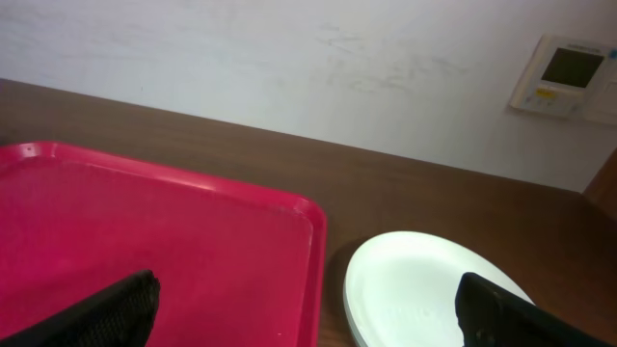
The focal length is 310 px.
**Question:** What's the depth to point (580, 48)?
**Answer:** The depth is 512 mm.

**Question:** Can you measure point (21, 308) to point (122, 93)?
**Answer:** ~485 mm

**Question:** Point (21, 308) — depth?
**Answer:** Estimated at 236 mm.

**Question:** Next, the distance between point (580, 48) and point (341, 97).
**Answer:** Just about 399 mm.

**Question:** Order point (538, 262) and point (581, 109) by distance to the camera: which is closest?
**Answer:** Pretty sure it's point (538, 262).

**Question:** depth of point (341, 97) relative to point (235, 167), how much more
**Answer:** Roughly 109 mm.

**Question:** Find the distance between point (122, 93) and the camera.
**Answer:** Roughly 617 mm.

